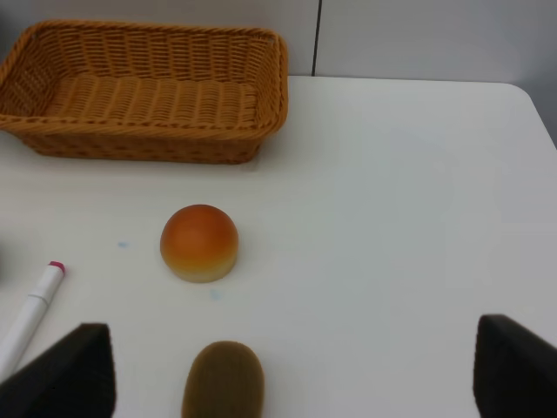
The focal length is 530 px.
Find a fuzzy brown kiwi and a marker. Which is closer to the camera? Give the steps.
Fuzzy brown kiwi: at (224, 385), depth ≈ 34.6 cm
Marker: at (14, 343), depth ≈ 39.6 cm
Comparison: 34.6 < 39.6
Closer: fuzzy brown kiwi
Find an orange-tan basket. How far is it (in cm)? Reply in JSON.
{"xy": [109, 91], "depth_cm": 62.0}
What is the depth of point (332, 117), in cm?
61.1
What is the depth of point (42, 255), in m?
0.463
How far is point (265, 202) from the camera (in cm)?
51.7
